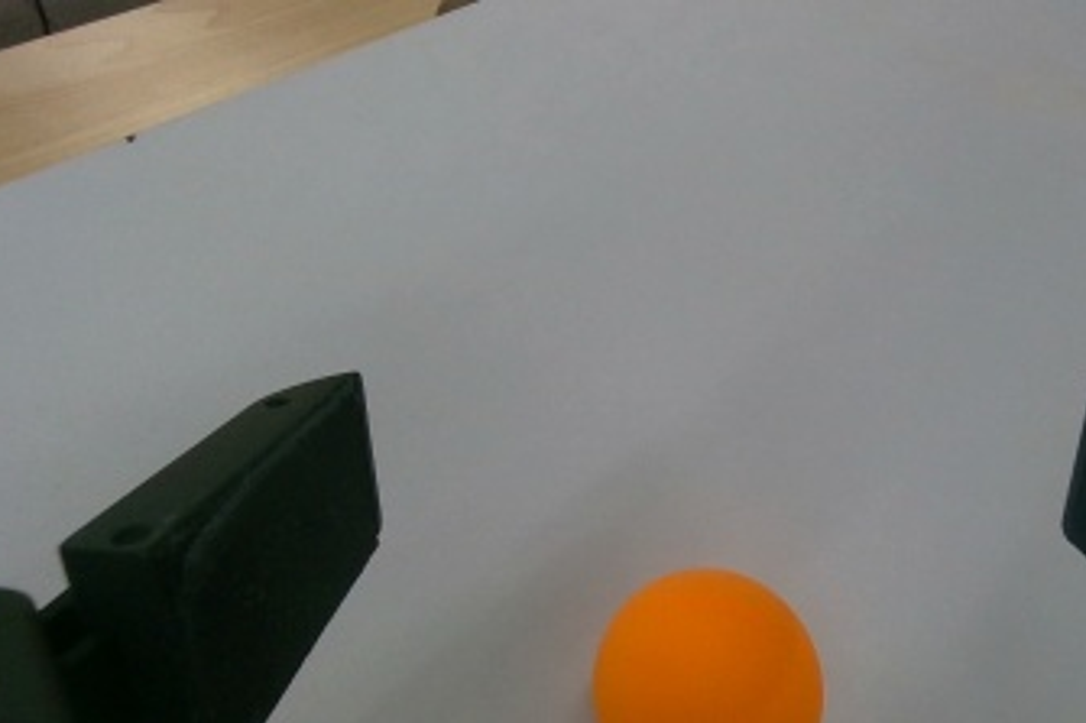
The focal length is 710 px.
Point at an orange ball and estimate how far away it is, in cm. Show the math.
Location: (705, 672)
Edge pixels: (594, 672), (821, 672)
Size in pixels = 821 - 594 = 227 px
Physical size ≈ 3.8 cm
Depth = focal length × physical size / size in pixels = 710 × 3.8 / 227 = 11.9 cm
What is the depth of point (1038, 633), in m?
0.157
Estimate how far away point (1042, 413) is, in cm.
19.0
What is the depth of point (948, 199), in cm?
23.3
